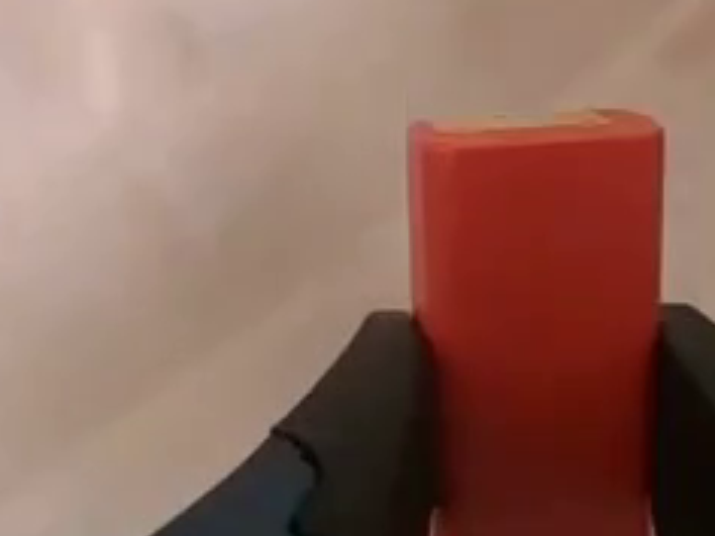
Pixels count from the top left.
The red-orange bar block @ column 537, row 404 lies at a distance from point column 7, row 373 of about 0.129 m.
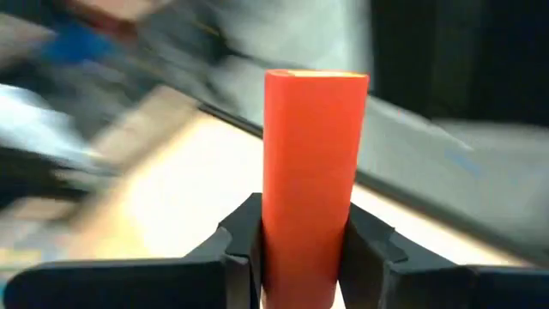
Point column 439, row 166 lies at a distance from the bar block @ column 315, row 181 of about 1.552 m.
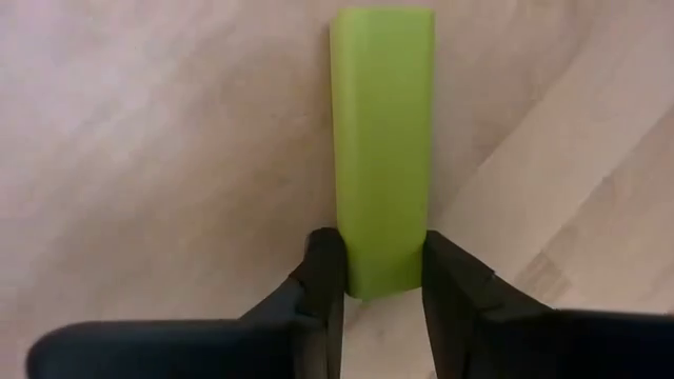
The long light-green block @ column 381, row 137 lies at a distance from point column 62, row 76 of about 0.071 m.
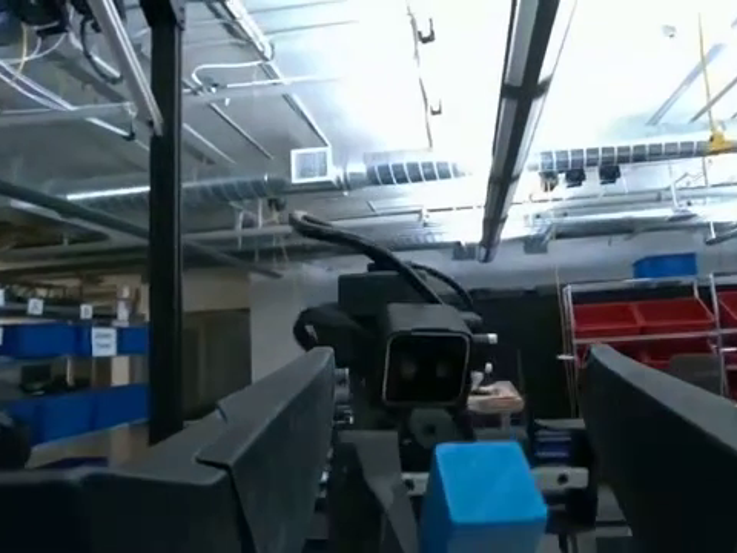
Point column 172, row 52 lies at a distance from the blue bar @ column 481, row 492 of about 0.822 m.
